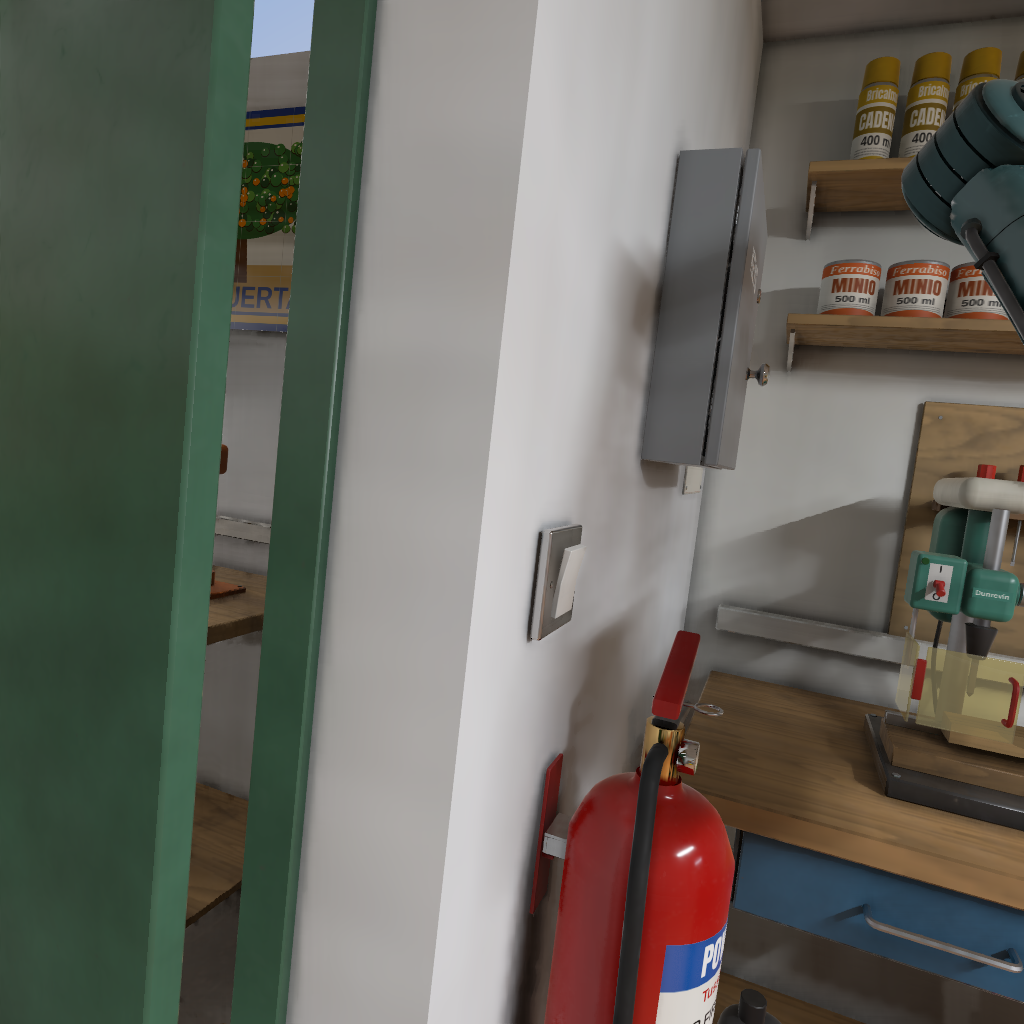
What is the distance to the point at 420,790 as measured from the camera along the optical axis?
45.0 centimetres

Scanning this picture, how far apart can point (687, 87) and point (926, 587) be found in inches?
30.77

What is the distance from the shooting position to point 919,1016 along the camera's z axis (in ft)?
4.673

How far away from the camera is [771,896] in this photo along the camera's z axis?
3.104 ft

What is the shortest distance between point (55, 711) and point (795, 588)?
4.387 feet

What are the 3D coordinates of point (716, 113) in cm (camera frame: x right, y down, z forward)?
(30.3, -59.0, 102.9)

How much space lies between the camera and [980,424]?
1333 millimetres

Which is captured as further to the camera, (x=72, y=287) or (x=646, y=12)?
(x=646, y=12)

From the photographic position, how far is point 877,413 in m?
1.409

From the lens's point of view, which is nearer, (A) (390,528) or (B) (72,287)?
(A) (390,528)

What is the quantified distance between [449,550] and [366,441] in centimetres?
9.2

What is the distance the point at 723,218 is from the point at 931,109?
2.514 ft

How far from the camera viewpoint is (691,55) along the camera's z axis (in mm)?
810

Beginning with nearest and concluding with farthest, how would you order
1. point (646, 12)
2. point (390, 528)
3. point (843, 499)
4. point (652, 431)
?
point (390, 528), point (646, 12), point (652, 431), point (843, 499)

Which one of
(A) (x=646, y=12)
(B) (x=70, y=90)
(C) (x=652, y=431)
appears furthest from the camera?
(C) (x=652, y=431)

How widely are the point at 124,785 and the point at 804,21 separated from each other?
1.696 m

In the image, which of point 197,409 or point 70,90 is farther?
point 70,90

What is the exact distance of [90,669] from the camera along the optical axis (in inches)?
20.82

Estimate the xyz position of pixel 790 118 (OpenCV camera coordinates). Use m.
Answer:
(0.579, -0.819, 1.446)

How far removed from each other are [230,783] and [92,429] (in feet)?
6.099

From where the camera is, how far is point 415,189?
0.434m

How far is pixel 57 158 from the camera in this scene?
0.542m

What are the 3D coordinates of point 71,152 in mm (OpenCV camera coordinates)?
(-337, -275, 531)
